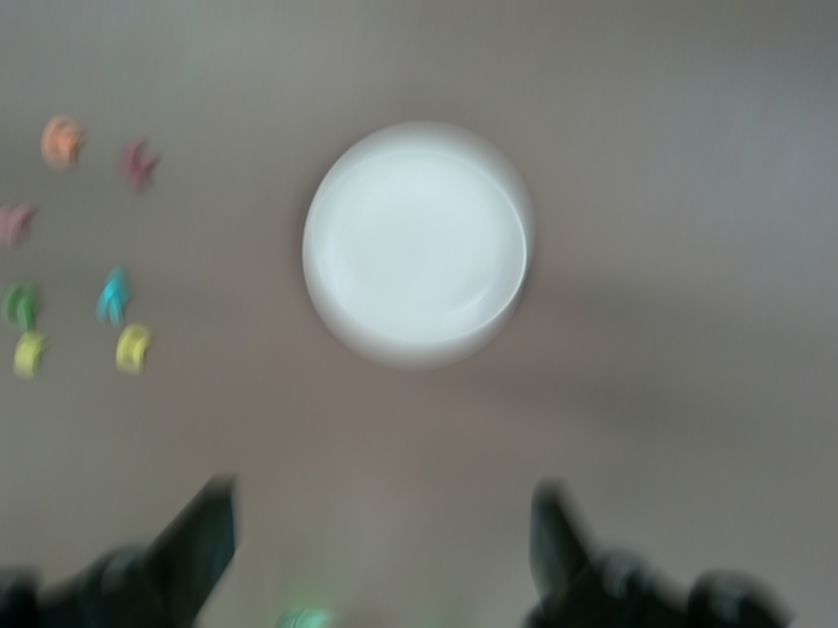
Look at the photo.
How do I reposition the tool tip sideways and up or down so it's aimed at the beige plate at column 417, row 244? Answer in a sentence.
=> I'd say 0.9 cm right and 9.0 cm up.
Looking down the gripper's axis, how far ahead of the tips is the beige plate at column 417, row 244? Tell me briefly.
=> Roughly 31.6 cm.
